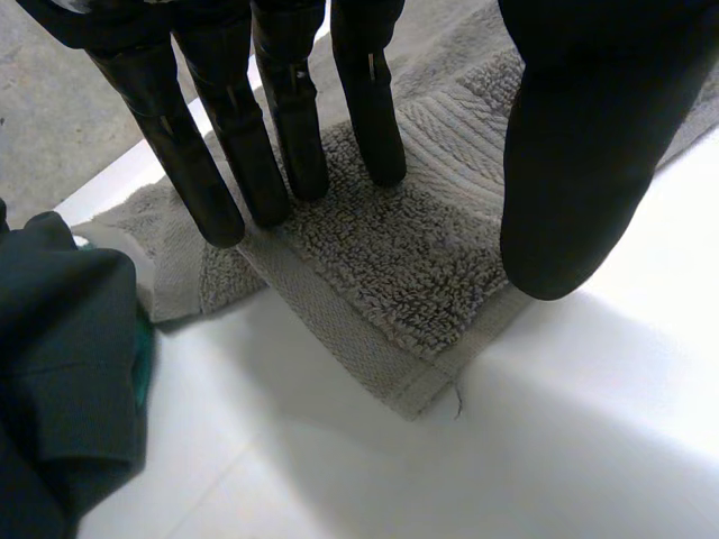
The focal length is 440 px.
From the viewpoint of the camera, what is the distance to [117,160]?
0.562 m

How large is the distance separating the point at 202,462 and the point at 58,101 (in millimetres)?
550

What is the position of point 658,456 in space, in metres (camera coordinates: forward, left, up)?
(0.092, -0.063, -0.039)

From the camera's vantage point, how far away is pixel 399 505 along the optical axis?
10.5 cm

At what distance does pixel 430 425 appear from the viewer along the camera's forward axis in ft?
0.379

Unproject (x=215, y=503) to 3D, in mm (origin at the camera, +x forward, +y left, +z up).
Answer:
(126, 42, -67)

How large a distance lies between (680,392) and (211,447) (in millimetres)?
130

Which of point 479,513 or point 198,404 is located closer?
point 479,513

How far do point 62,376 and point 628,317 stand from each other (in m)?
0.180

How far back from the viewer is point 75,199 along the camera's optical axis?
526mm

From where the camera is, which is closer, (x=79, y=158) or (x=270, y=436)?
(x=270, y=436)

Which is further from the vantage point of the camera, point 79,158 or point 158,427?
point 79,158

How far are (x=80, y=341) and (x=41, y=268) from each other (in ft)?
0.106

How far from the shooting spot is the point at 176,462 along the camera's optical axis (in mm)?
143

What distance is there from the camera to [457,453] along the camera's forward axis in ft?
0.351

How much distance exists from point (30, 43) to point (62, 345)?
501 millimetres

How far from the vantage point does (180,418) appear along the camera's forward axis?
0.156 m

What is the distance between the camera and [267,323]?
0.168 metres

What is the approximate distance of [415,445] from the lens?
0.371 feet

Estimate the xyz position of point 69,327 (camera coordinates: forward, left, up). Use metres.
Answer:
(0.165, 0.110, -0.020)

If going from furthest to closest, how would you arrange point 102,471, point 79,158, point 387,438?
point 79,158 → point 102,471 → point 387,438

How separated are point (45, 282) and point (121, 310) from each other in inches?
1.12

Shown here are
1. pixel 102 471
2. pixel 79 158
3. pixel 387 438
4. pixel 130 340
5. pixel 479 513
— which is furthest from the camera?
pixel 79 158
